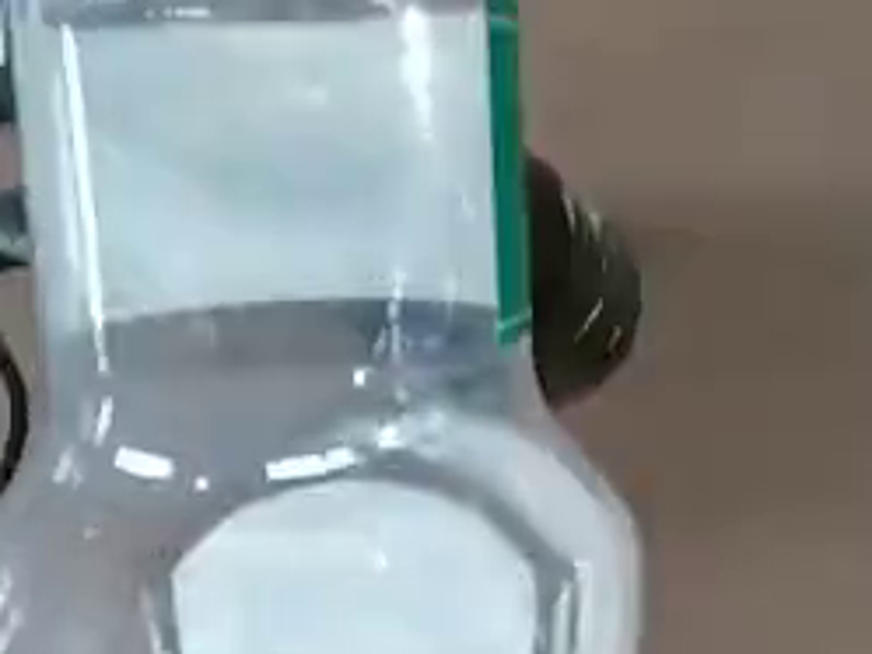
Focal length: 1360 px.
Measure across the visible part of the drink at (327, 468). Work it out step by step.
Actual size ≈ 4.7 cm
Opposite edges: (22, 468), (597, 468)
Size in the image = 597 - 22 = 575 px
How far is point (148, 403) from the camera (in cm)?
10.5
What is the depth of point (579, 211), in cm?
52.9
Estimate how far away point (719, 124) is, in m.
0.60
